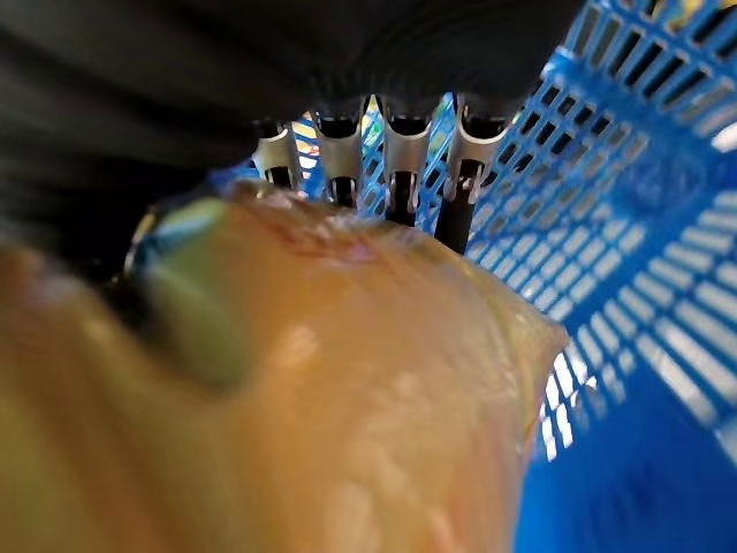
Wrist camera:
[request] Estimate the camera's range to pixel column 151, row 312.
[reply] 6.3 centimetres
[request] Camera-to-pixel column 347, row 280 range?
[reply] 7.8 centimetres
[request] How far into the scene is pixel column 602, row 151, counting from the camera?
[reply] 24.1 centimetres
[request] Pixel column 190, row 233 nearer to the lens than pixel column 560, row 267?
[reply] Yes
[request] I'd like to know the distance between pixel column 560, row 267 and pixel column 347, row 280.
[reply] 27.1 centimetres
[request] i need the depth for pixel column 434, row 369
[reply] 7.7 centimetres
